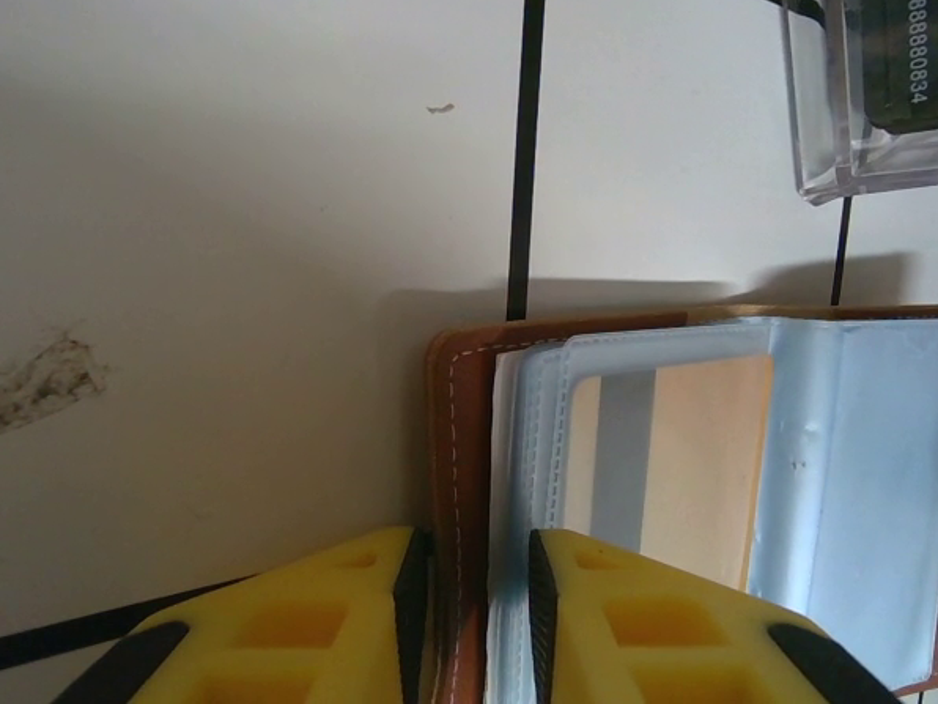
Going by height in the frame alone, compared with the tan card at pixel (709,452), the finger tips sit lower.
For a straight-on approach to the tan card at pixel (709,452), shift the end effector 4.3 cm right and 0.1 cm up.
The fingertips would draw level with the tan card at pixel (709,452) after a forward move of 2.5 cm.
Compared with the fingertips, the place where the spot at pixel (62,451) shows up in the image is higher.
